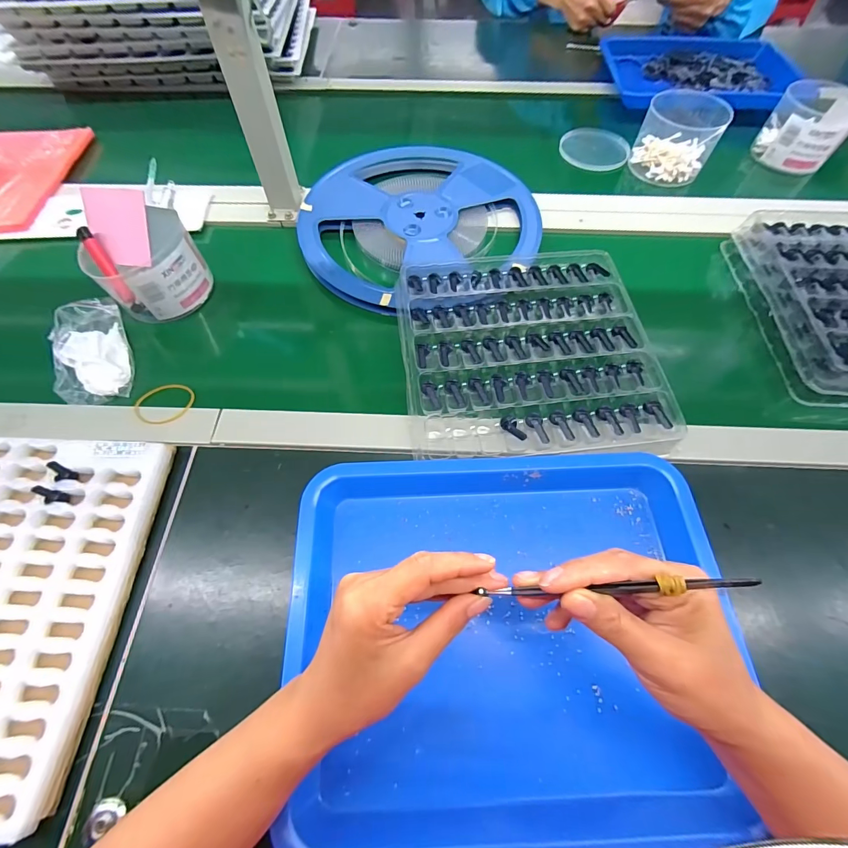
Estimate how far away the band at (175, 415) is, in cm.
42.4
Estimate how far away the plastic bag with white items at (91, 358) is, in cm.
43.6
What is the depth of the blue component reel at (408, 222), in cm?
55.9
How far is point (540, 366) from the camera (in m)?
0.42
